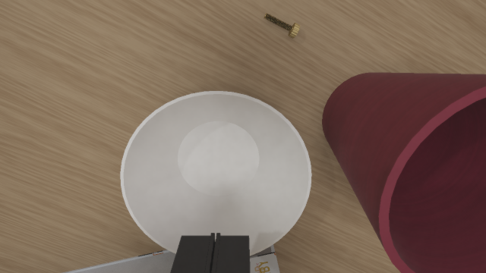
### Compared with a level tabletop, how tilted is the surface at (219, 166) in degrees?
0

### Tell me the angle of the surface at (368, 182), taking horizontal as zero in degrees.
83

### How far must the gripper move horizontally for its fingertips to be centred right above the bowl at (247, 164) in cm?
0.8

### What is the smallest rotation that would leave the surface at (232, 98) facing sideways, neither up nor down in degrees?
32

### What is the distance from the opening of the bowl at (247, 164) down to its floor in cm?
3.0

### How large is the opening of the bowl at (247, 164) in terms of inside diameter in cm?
8.9

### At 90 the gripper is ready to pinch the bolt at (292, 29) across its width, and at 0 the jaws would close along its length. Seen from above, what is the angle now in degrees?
25

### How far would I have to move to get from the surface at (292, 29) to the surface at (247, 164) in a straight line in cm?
7.8

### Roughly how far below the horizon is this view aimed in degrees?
70

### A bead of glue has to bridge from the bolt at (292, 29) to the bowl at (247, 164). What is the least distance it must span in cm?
4.1

